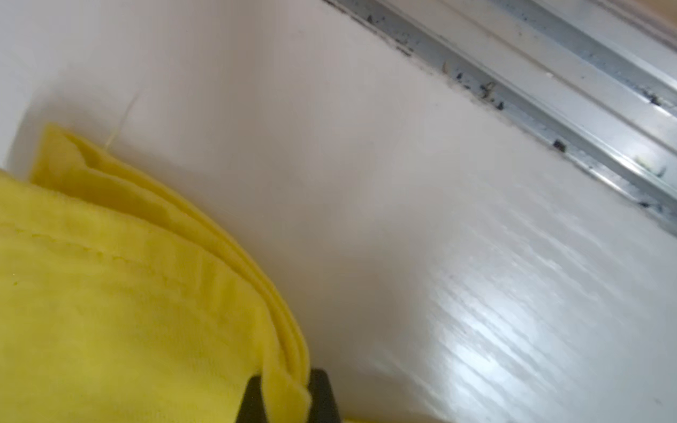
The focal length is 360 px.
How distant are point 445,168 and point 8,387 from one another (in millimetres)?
151

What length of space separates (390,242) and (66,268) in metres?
0.100

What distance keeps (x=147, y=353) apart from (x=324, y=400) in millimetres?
57

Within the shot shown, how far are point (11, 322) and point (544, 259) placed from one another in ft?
0.528

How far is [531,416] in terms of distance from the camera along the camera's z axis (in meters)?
0.109

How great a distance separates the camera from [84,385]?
0.105m

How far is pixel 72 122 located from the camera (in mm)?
109

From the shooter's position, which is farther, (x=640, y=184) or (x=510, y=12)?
(x=510, y=12)

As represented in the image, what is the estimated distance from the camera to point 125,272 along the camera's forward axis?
0.336 feet

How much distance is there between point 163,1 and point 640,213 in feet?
0.476

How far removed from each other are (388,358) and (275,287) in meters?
0.037

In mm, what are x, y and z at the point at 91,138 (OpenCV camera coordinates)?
(-84, -23, 110)

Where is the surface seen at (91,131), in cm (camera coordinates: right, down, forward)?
(-8.4, -2.5, 10.9)

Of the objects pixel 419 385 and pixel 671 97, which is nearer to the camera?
pixel 419 385

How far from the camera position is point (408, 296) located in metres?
0.108

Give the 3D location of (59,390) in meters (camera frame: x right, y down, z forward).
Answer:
(-0.089, 0.054, 0.105)

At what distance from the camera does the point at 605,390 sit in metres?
0.107

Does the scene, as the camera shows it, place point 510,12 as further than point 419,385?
Yes

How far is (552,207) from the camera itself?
10.4 centimetres

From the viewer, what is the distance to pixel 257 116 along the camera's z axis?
10.6cm

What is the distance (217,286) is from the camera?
105 mm
